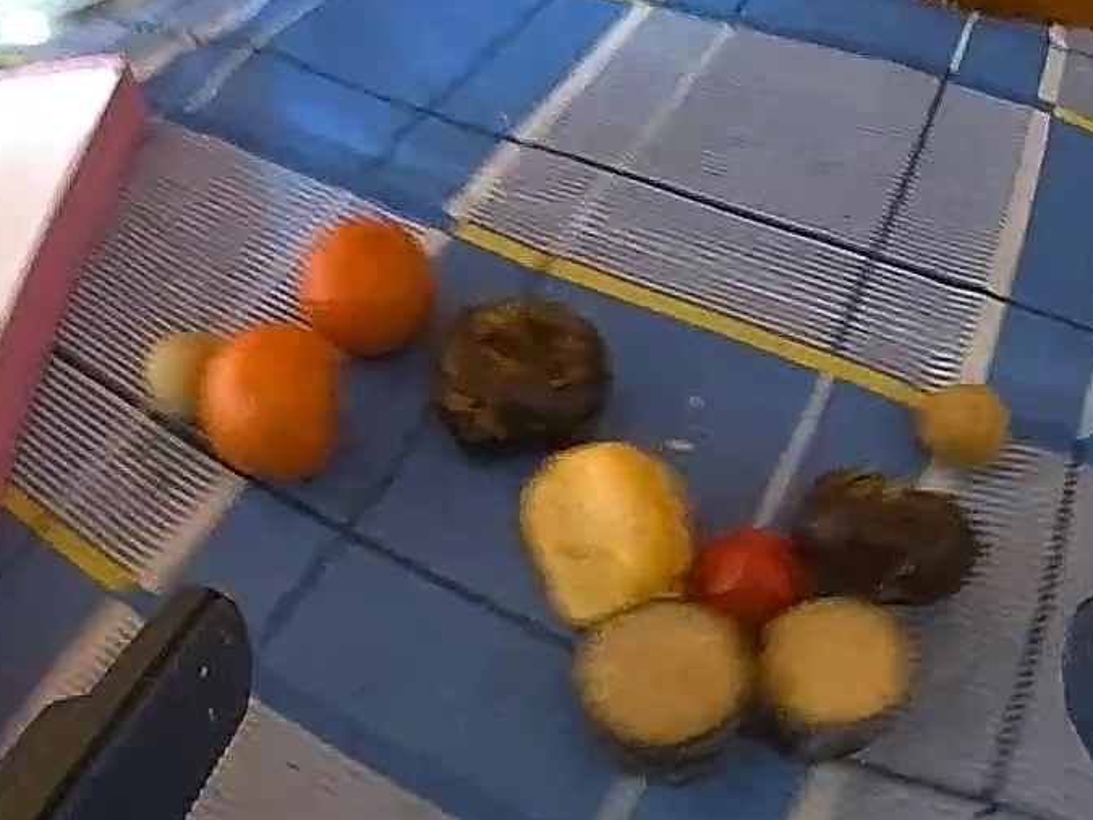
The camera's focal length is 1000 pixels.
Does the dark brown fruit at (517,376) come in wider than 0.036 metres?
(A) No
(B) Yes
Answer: (B)
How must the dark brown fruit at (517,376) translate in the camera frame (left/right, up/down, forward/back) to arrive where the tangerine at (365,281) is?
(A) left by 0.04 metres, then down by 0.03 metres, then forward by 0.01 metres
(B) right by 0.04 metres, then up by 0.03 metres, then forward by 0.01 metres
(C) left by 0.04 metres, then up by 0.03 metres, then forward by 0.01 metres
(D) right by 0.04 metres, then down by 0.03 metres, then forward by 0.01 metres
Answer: (C)
